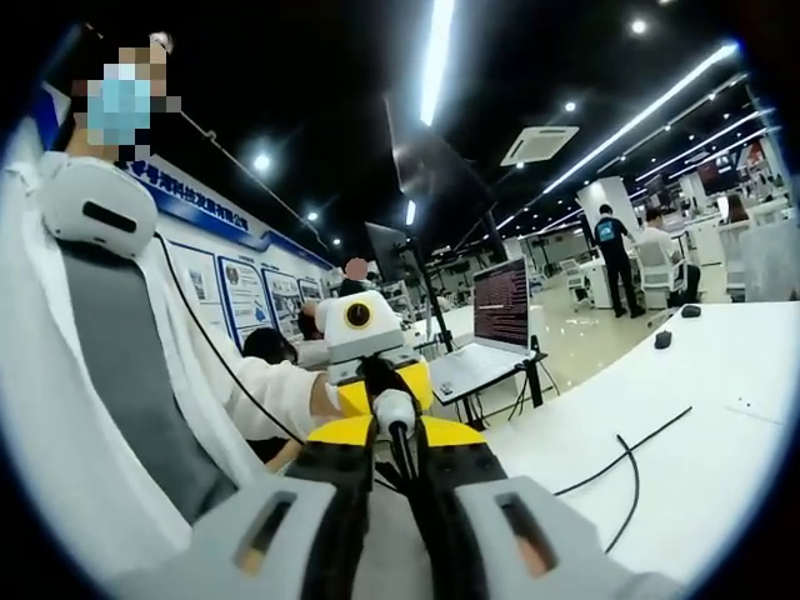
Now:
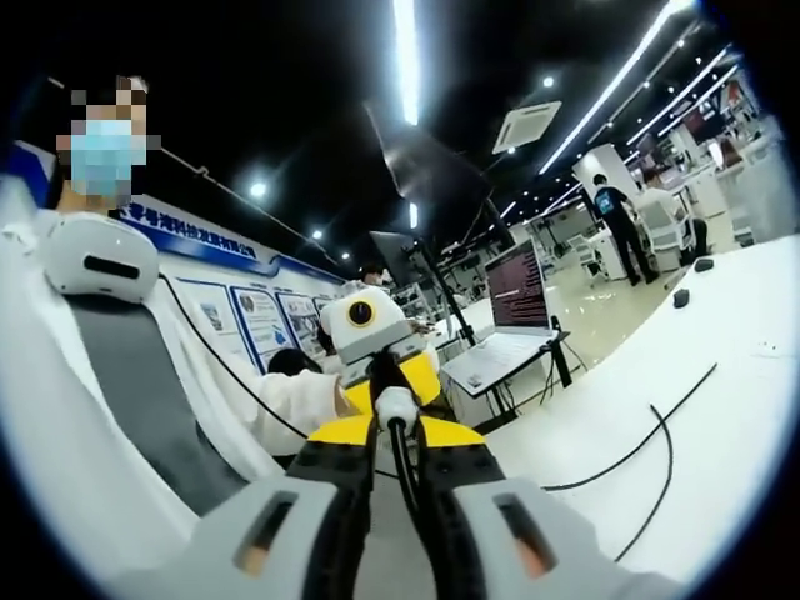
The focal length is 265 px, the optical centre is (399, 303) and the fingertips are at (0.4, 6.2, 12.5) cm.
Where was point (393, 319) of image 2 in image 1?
[390, 326]
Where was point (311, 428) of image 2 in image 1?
[283, 414]
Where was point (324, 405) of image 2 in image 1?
[298, 394]
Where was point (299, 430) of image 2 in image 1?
[273, 416]
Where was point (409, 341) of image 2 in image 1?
[403, 350]
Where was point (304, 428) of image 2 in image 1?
[278, 414]
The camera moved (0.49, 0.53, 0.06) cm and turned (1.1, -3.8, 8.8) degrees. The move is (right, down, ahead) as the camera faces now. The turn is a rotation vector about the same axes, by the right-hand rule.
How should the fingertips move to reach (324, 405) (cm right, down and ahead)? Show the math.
Match in image 1: (298, 394)
Lens distortion: small
With the camera's turn undone = (298, 394) rotated by (-1.1, 3.8, -8.8) degrees = (332, 411)
Parallax in x = 332 - 324 = 8 px, too small to triangulate
Depth ≈ 33.1 cm
Right of the camera ≈ -10.2 cm
Down from the camera ≈ 13.9 cm
Offset = (right, down, depth) - fingertips = (-10.2, 13.9, 33.1) - (0.4, 6.2, 12.5) = (-10.6, 7.7, 20.6) cm
Is that point where the fingertips would close? no
